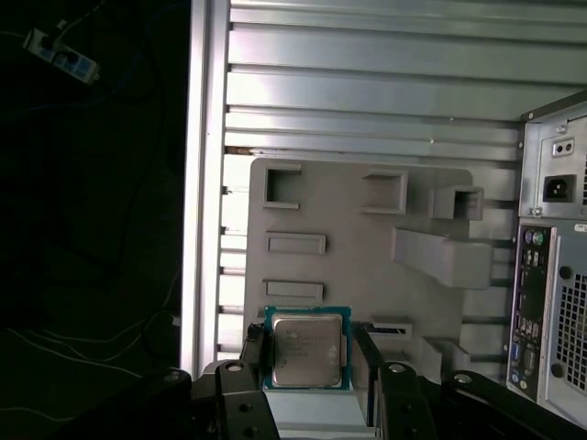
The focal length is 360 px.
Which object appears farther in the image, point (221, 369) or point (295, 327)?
point (295, 327)

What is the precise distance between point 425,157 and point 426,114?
0.042m

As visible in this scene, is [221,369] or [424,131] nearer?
[221,369]

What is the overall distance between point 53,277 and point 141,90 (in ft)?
2.247

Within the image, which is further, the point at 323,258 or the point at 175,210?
the point at 175,210

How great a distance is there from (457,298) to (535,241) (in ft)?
0.287

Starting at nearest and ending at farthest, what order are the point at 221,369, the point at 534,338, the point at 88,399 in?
the point at 221,369 → the point at 534,338 → the point at 88,399

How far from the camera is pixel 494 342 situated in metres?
0.368

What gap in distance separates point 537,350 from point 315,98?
30.6 centimetres

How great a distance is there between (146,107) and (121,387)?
37.02 inches

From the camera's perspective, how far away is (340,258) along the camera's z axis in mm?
356

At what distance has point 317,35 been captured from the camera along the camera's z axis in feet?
1.152

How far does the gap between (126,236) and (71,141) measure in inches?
13.82

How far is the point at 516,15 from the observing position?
35.1cm

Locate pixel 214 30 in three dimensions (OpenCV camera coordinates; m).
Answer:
(-0.075, -0.191, 0.350)

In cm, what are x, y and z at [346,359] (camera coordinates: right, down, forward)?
(2.3, 5.7, 15.6)

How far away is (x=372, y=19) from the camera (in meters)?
0.350

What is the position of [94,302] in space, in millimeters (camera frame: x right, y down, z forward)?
(-659, 252, 1208)

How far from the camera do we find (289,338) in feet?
0.507

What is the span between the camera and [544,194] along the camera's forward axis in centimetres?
33.5

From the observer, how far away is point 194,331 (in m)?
0.364

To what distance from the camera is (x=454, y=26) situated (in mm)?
351

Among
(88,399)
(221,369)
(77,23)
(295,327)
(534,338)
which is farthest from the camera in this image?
(88,399)
